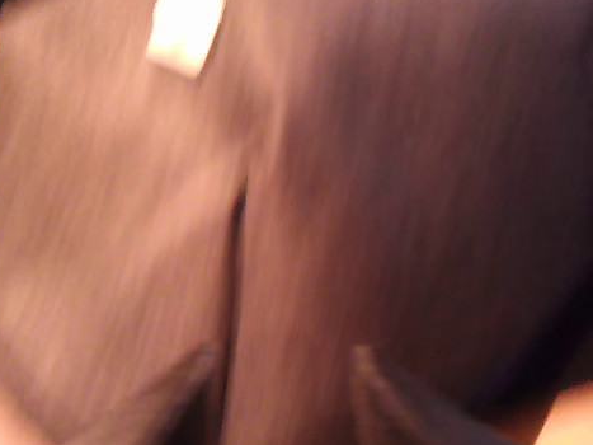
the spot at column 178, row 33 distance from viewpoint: 24.3 centimeters
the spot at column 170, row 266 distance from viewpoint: 22.5 centimeters
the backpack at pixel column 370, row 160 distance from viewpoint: 22.4 centimeters
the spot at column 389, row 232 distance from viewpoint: 22.4 centimeters
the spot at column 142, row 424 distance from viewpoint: 9.0 centimeters
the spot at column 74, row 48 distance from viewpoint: 26.4 centimeters
